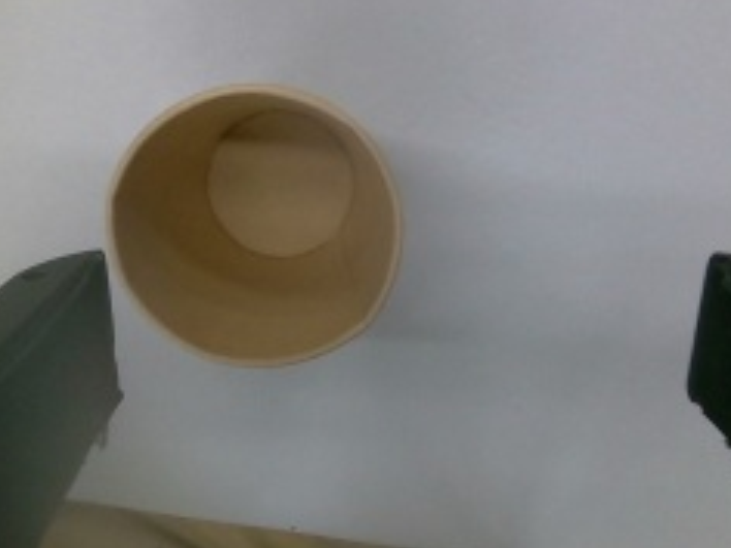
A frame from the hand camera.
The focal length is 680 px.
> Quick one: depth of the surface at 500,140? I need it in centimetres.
23.9
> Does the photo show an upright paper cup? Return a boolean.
true
